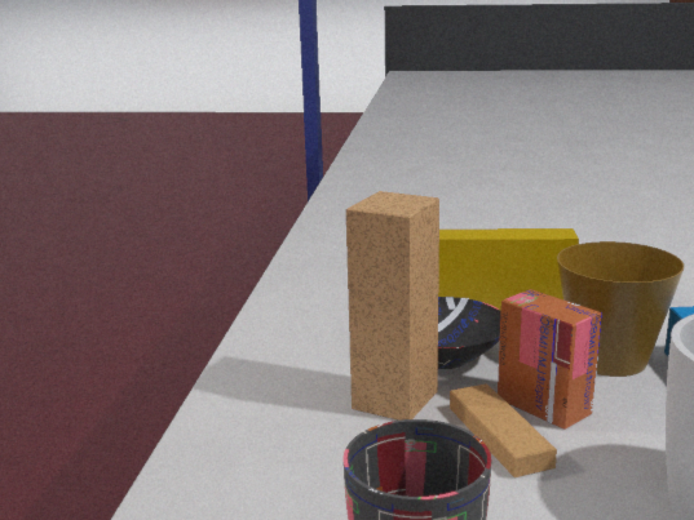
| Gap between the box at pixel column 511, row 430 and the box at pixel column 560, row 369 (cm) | 0.8 |
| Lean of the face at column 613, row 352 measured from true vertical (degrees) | 13 |
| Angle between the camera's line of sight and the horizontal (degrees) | 19 |
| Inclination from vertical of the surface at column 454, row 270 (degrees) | 0 |
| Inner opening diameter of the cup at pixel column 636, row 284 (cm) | 8.5 |
